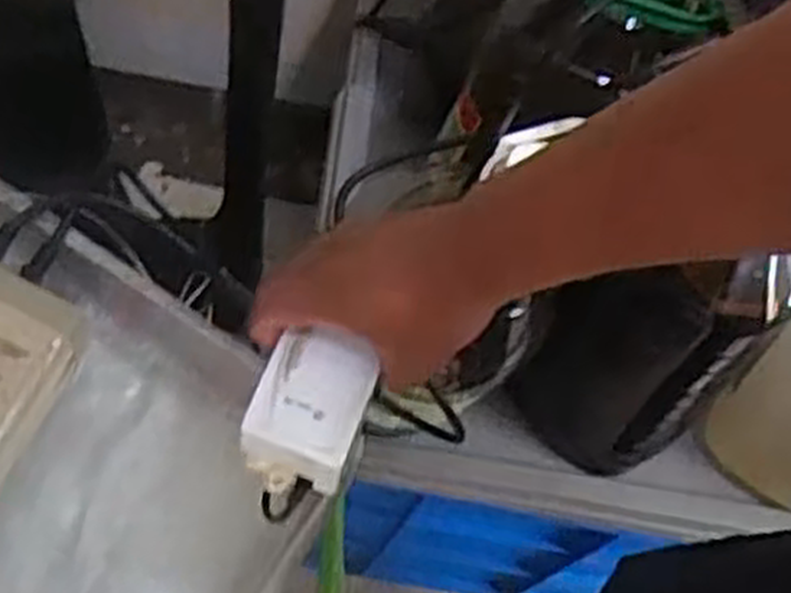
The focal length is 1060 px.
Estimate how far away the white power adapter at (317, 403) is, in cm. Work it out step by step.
Opposite edges: (336, 331), (274, 492)
Real size ≈ 9.5 cm
Apparent size = √((336 - 274)² + (492 - 331)²) = 173 px
Depth = focal length · real size / apparent size = 1060 · 9.5 / 173 = 58.2 cm
